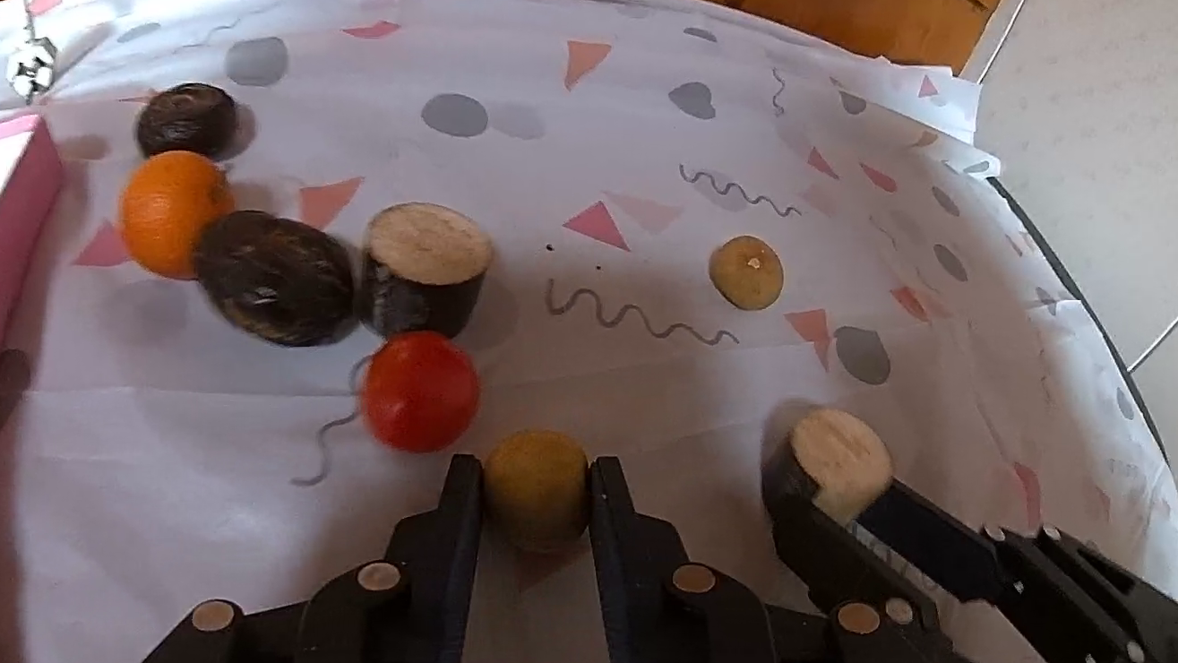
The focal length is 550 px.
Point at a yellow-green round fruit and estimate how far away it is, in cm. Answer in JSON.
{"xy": [537, 489], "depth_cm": 10.9}
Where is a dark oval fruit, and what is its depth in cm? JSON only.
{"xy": [270, 278], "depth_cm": 12.4}
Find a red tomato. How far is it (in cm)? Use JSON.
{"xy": [420, 391], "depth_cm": 12.4}
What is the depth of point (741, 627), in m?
0.07
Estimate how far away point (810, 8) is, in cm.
41.2
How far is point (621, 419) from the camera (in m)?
0.15
